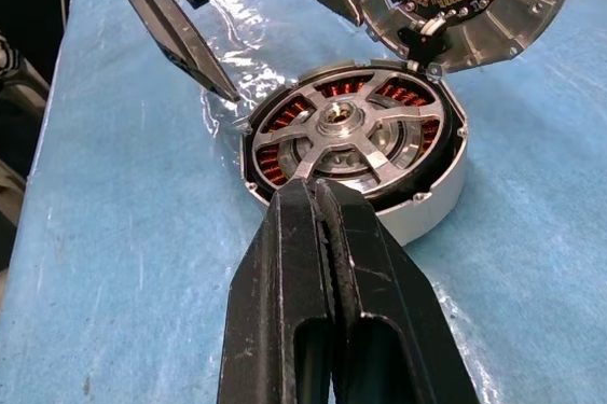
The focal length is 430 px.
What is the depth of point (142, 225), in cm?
21.4
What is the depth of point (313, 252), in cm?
6.9
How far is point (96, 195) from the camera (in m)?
0.240
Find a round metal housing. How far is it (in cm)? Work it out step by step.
Position in the image: (380, 129)
Edge pixels: (255, 111), (463, 171)
Span in the image = √((463 - 255)² + (171 - 111)²) = 216 px
Real span ≈ 8.2 cm
Depth = focal length · real span / span in the image = 430 · 8.2 / 216 = 16.3 cm
